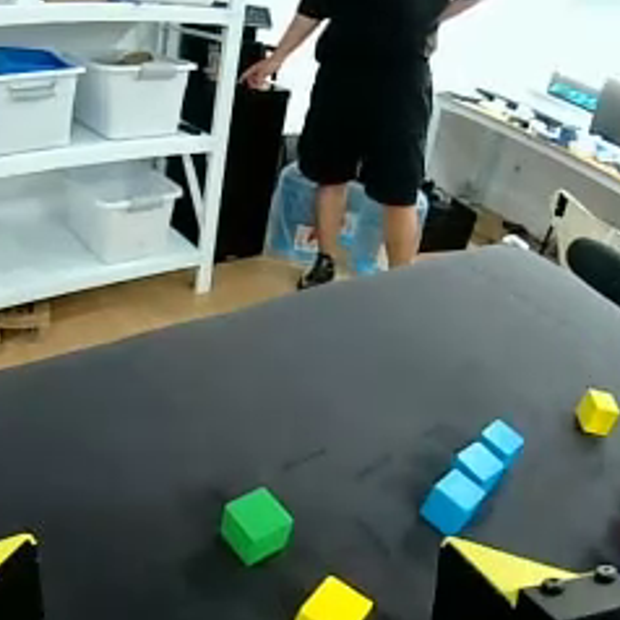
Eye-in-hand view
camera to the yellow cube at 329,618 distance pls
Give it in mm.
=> Roughly 257 mm from the viewpoint.
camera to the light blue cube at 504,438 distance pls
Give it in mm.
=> Roughly 386 mm from the viewpoint.
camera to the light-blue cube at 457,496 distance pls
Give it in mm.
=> Roughly 334 mm from the viewpoint.
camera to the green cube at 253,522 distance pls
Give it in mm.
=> Roughly 304 mm from the viewpoint.
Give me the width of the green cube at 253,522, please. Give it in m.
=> Around 0.039 m, I'd say.
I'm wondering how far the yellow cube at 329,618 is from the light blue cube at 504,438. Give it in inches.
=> The distance is about 8.5 in.
